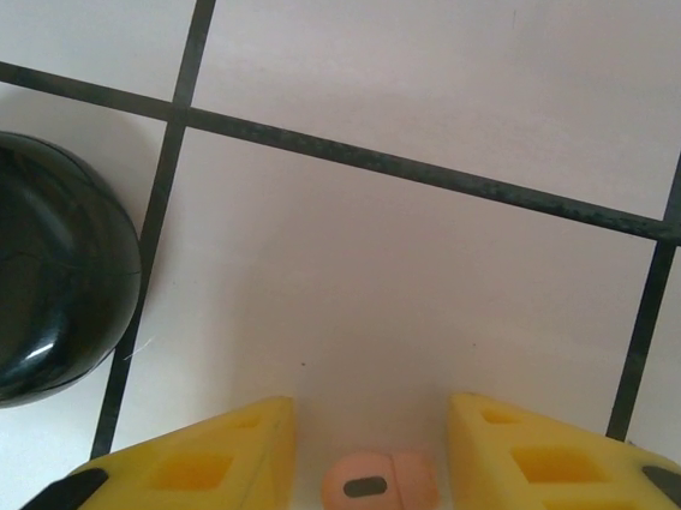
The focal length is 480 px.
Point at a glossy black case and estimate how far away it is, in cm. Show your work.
Location: (36, 270)
Edge pixels: (58, 148), (58, 390)
Apparent size = 390 - 148 = 242 px
True size ~ 4.4 cm
Depth = focal length * true size / apparent size = 480 * 4.4 / 242 = 8.7 cm
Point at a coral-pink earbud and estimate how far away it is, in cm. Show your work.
Location: (378, 489)
Edge pixels: (322, 490), (437, 490)
Apparent size = 437 - 322 = 115 px
True size ~ 2.1 cm
Depth = focal length * true size / apparent size = 480 * 2.1 / 115 = 8.8 cm
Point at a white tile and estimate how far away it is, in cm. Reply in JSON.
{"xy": [457, 96], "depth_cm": 9.3}
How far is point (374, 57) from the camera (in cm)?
9.3
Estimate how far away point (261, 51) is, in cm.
9.4
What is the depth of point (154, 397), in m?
0.097
